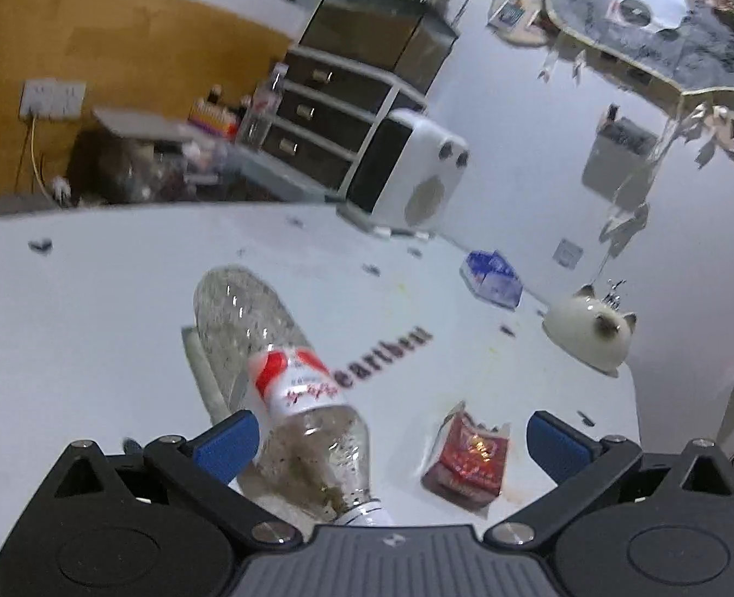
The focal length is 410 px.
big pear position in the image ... not in this picture
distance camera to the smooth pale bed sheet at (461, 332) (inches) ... not in the image
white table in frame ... yes
